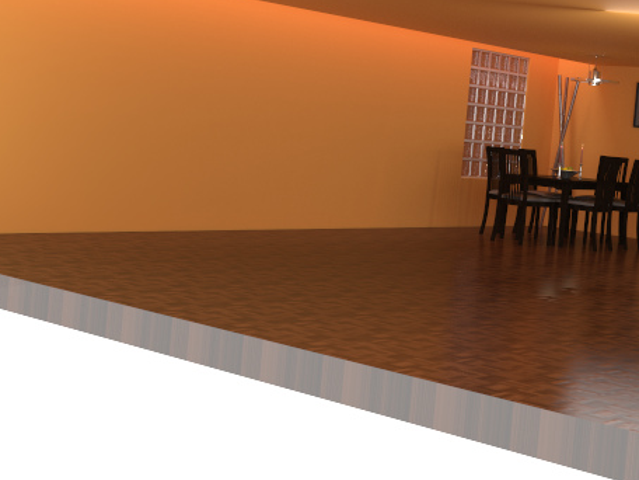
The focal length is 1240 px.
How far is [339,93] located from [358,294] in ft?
13.1

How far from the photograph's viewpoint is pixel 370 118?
10690 millimetres

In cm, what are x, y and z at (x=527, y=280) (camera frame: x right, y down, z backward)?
(133, 25, -800)

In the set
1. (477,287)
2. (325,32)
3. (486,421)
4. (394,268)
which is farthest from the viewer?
(325,32)

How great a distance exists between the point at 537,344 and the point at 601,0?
8.01 feet

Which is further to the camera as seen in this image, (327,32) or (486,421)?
(327,32)

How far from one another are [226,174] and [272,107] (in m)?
0.71

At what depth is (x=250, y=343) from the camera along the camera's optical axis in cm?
507

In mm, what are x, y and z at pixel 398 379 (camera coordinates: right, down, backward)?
(288, 506, -4600)

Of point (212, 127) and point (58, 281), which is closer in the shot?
point (58, 281)

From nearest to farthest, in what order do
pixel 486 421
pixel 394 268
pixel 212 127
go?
pixel 486 421 < pixel 394 268 < pixel 212 127

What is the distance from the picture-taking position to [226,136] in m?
9.35

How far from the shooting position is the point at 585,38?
9656mm

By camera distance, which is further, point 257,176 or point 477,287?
point 257,176

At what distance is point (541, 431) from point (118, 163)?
4962 millimetres

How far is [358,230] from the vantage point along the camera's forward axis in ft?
34.4

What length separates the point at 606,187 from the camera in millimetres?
10697

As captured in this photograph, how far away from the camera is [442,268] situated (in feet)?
26.9

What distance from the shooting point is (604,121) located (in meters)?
12.7

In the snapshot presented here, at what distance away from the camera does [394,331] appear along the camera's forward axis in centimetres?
551

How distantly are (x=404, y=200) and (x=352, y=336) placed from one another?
6.01 metres

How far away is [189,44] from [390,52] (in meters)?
2.43

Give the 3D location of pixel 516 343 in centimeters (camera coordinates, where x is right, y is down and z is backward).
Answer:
(86, 45, -551)
